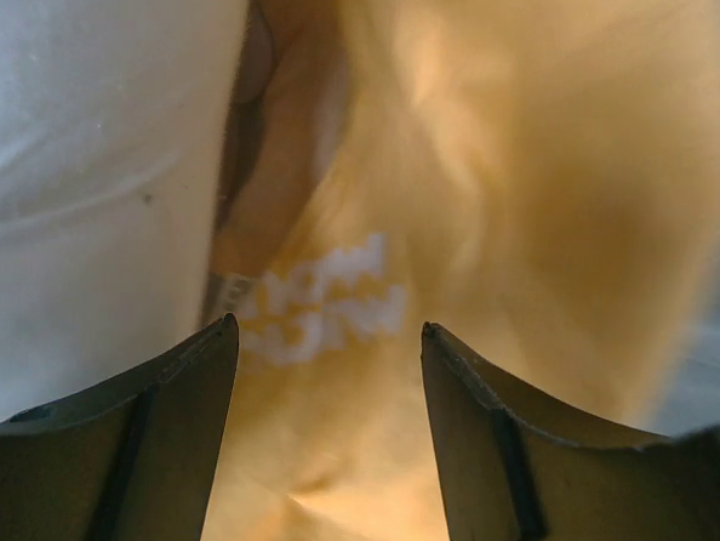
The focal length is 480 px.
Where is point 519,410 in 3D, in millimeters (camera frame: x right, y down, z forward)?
(27, 24, 80)

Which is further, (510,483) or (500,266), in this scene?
(500,266)

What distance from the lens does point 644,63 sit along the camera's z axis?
0.15 m

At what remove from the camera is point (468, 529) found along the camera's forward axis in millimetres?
94

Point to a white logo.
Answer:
(325, 302)

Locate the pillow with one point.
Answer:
(85,164)

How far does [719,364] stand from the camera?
14.1cm

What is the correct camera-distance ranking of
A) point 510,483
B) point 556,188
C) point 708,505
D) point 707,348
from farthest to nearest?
point 556,188 > point 707,348 > point 510,483 > point 708,505

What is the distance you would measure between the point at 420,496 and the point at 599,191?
139 mm

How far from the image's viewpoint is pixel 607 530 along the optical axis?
5.0 cm

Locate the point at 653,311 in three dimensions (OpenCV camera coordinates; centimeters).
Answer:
(9.4, 1.3, 15.2)

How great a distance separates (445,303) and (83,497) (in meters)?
0.15

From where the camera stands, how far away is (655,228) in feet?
0.50

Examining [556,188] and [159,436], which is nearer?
[159,436]

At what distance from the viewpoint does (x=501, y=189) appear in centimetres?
18.0

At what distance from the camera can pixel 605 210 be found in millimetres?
161

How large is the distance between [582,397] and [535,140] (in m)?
0.09

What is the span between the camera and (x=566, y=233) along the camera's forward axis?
0.555 ft

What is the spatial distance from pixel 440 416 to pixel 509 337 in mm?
70
